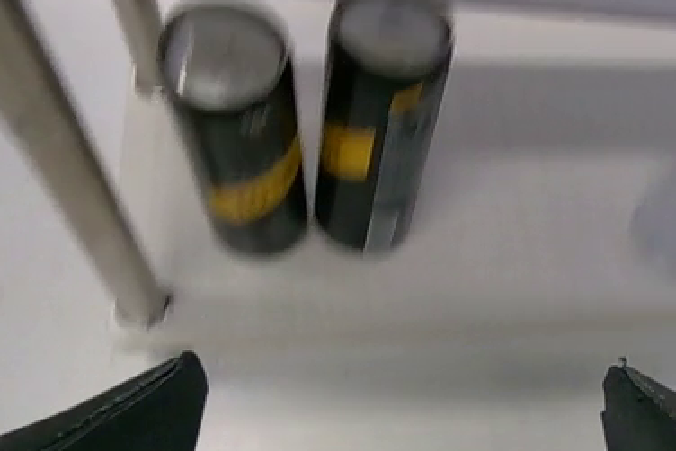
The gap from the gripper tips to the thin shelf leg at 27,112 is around 17 cm.
